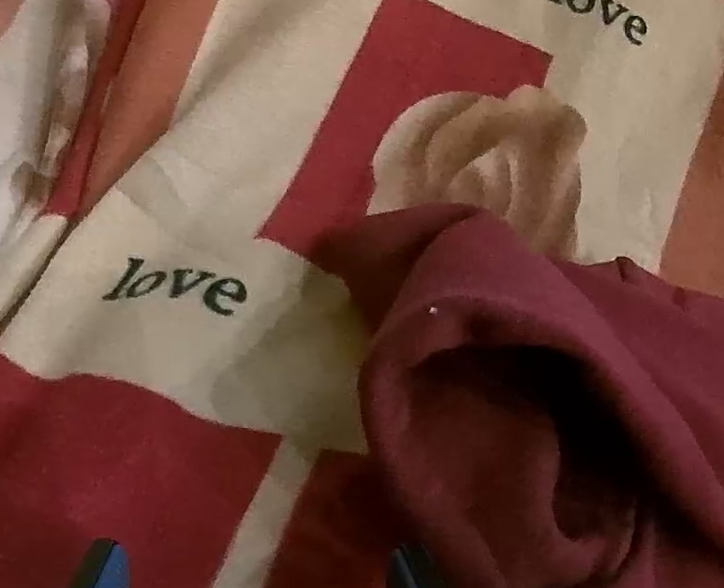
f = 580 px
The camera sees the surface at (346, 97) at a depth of 25 centimetres.
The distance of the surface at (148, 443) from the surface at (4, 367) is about 6 centimetres.
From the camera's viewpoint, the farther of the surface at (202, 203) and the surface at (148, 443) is the surface at (202, 203).
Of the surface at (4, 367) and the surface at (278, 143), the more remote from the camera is the surface at (278, 143).
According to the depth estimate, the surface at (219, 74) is 24 centimetres from the camera.
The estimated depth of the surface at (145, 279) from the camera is 20 centimetres.
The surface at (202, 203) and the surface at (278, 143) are 4 centimetres apart.
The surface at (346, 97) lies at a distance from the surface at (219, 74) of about 6 centimetres.
